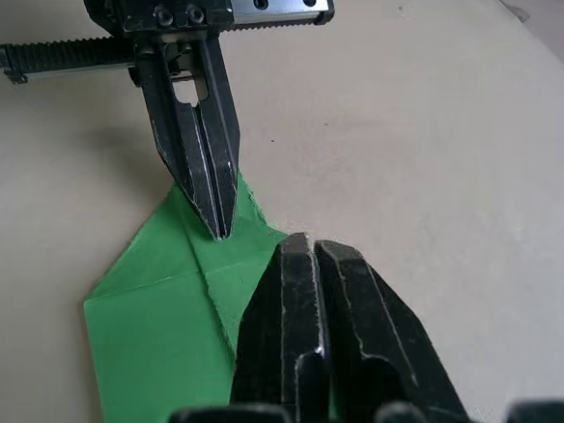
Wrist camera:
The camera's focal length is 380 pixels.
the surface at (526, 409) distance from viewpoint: 40 mm
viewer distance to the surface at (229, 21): 134 mm
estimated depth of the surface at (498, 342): 148 mm
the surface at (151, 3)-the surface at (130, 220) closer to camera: the surface at (151, 3)
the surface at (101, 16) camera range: 142 mm
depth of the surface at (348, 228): 168 mm
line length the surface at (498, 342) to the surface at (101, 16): 200 mm
